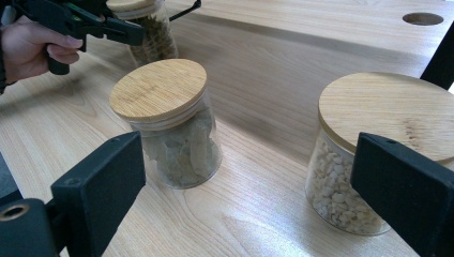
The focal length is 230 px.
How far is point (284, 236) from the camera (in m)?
0.158
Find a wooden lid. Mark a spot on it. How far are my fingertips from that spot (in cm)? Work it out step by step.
Where the fingertips would meet: at (244, 141), depth ≈ 11.2 cm
Wooden lid: at (156, 92), depth ≈ 15.1 cm
Forward = object depth - fingertip depth = 15.1 - 11.2 = 3.9 cm
Right of the fingertips ≈ -5.4 cm
Down from the fingertips ≈ -3.0 cm
Total distance = sqrt(forward^2 + right^2 + down^2) = sqrt(3.9^2 + (-5.4)^2 + (-3.0)^2) = 7.3 cm
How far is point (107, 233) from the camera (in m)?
0.067
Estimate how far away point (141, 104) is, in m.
0.144
